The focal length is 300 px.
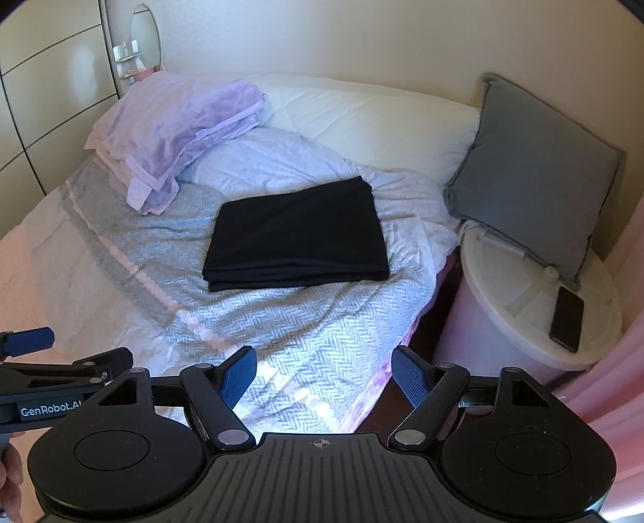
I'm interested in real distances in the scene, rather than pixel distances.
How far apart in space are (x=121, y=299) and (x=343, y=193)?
52.2 cm

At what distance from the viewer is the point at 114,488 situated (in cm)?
3.5

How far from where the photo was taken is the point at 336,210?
1.964 feet

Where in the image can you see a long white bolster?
(362, 117)

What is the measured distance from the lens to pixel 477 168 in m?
0.569

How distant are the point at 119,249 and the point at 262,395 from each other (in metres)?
0.526

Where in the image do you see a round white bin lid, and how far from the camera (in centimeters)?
[515, 289], 50.1 centimeters

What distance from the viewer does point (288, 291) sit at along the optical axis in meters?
0.506

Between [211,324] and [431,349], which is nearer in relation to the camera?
[211,324]

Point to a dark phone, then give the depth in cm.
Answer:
(567, 318), 42.6 cm

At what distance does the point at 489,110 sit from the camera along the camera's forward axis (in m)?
0.520

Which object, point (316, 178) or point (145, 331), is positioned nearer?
point (145, 331)

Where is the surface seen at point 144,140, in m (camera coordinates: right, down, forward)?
(-0.446, -0.375, 0.646)

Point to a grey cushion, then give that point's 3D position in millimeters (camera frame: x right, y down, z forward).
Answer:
(535,169), at (478, -240, 480)

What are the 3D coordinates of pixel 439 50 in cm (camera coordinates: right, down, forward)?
(32.5, -59.1, 54.7)

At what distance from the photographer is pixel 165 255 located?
60.1cm

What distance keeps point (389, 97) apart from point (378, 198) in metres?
0.283

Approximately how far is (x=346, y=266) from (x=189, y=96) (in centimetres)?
65.0

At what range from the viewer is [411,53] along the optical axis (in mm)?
598

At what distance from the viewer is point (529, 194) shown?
505mm

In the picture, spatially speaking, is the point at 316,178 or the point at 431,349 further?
the point at 431,349
